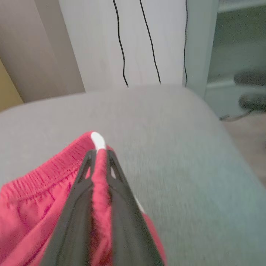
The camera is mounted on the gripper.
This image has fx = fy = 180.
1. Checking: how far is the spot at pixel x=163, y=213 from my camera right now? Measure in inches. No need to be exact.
roughly 8 in
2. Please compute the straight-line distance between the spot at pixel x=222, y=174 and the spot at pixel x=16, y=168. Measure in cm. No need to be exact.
roughly 28 cm
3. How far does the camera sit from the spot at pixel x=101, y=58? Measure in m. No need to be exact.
roughly 0.86 m
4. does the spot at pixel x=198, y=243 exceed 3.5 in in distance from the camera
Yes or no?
yes
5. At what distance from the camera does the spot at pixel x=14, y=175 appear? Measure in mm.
roughly 231 mm
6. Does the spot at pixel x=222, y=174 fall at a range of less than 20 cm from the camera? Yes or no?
no
